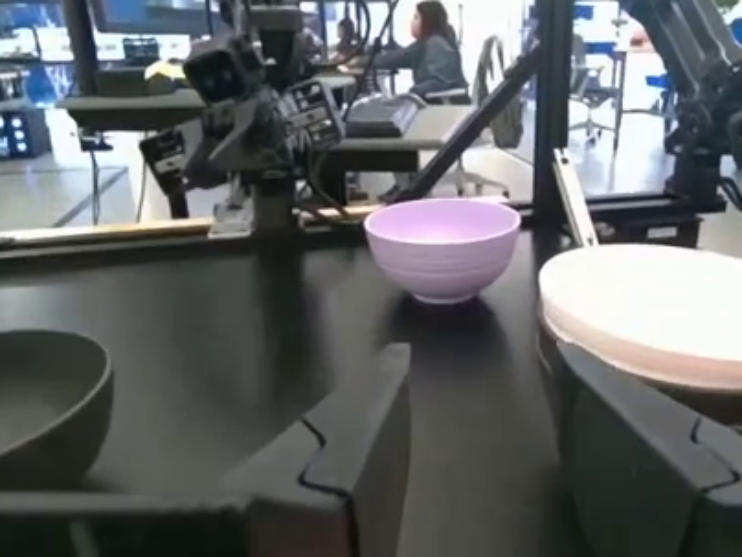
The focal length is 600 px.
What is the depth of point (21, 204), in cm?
452.0
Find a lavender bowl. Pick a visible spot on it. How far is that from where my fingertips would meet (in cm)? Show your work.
Where the fingertips would meet: pixel (484, 374), depth: about 11.0 cm
Lavender bowl: pixel (421, 247), depth: about 51.3 cm
Ahead = object depth - fingertip depth = 51.3 - 11.0 = 40.3 cm
Right of the fingertips: about -1.7 cm
Down from the fingertips: about -3.9 cm
Total distance = sqrt(ahead^2 + right^2 + down^2) = sqrt(40.3^2 + (-1.7)^2 + (-3.9)^2) = 40.5 cm
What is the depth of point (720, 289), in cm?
33.4
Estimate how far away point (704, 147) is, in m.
0.843
